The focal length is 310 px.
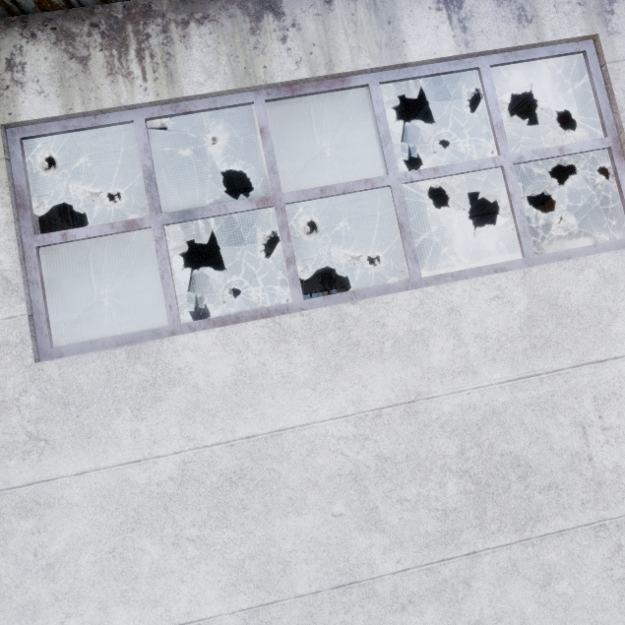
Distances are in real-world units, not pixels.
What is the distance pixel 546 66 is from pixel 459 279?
4963 millimetres

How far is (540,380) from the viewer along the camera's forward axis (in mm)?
2797

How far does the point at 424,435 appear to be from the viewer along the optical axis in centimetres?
272

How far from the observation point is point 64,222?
515 centimetres

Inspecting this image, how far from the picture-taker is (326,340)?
9.00 ft

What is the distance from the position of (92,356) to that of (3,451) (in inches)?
39.8

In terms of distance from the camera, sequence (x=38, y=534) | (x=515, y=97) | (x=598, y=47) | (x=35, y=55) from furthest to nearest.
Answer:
(x=515, y=97), (x=598, y=47), (x=35, y=55), (x=38, y=534)

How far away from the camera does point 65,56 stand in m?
2.81

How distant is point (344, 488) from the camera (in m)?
2.67

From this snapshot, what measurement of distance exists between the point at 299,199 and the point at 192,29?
1838mm

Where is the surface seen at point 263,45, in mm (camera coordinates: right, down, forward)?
(-450, -2454, 2893)

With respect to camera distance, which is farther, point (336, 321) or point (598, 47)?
point (598, 47)

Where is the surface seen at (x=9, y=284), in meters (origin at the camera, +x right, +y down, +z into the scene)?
(-2.55, -0.23, 2.66)

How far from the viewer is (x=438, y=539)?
8.76ft

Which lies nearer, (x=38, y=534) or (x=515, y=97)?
(x=38, y=534)

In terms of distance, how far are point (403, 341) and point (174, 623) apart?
9.71 ft

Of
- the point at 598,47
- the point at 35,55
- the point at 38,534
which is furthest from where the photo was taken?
the point at 598,47

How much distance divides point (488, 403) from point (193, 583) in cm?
289

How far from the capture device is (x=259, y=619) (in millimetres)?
2572

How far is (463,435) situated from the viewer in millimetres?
2737

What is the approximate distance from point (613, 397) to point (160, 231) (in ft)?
14.1

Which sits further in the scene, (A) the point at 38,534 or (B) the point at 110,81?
(B) the point at 110,81

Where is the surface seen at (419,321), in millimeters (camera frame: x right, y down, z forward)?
(952, 78, 2787)
